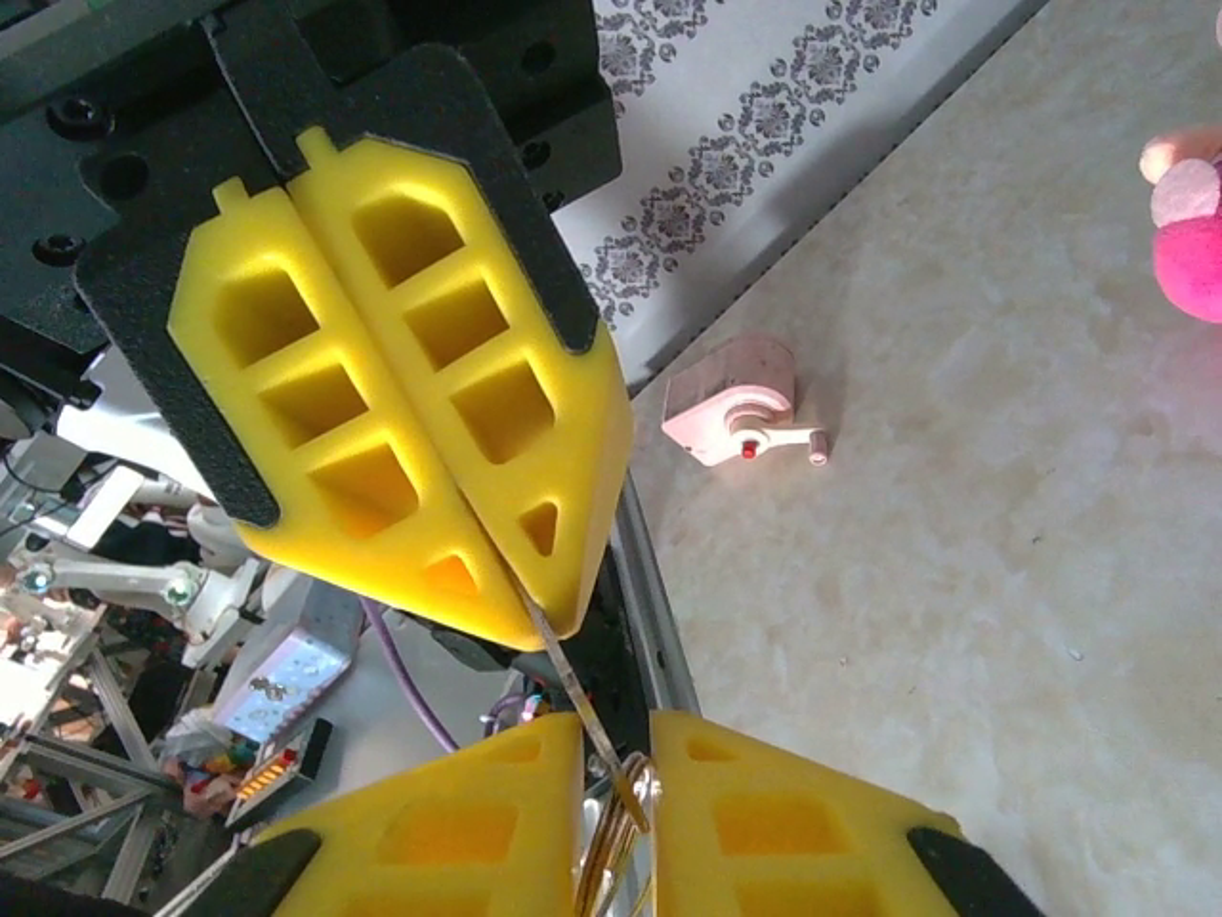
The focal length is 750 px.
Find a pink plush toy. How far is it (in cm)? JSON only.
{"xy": [1180, 163], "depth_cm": 29.8}
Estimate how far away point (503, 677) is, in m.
0.603
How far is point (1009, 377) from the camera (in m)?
0.399
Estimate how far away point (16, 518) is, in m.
0.819
